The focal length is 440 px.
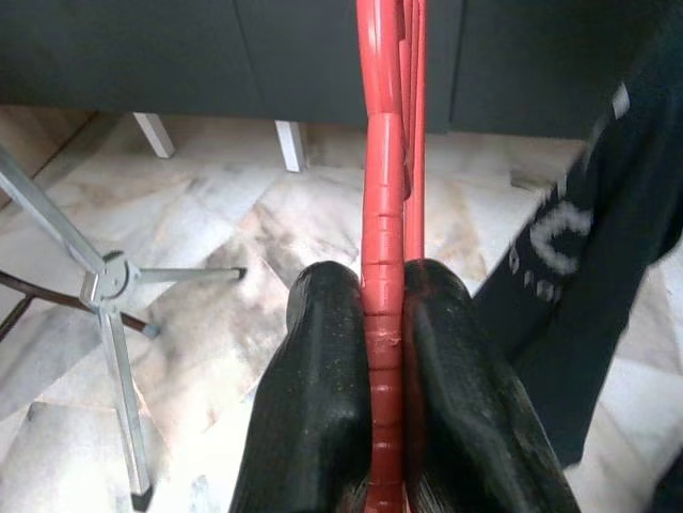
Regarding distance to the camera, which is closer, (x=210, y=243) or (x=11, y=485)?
(x=11, y=485)

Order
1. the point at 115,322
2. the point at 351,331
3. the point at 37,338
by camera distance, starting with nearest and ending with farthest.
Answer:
1. the point at 351,331
2. the point at 115,322
3. the point at 37,338

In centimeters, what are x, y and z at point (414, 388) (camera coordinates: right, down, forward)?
(1.0, 1.9, 6.3)

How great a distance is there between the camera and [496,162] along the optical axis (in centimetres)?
107.3

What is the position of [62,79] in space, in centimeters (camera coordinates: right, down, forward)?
(-62.6, -38.8, 94.3)

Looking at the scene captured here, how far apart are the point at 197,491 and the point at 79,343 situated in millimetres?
414

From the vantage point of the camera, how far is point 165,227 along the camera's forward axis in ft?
3.46

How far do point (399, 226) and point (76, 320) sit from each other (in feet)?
3.38

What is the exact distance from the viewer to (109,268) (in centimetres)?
58.9

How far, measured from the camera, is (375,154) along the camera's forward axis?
0.09m

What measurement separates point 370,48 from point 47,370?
1010mm

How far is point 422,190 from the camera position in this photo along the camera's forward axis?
0.13 meters

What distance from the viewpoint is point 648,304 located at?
0.80 m

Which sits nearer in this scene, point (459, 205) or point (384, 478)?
point (384, 478)

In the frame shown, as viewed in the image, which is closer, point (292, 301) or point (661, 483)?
point (292, 301)

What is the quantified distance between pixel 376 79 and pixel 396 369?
0.06 m

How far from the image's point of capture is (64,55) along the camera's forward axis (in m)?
0.89

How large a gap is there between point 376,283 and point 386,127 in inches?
1.39

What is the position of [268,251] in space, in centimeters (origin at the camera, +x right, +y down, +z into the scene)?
(-17.5, -0.9, 97.2)

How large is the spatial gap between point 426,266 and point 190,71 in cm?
90.9

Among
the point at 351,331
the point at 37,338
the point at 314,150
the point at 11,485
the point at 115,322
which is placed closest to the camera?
the point at 351,331

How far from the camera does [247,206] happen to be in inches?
41.92

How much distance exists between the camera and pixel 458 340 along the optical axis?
0.06 metres
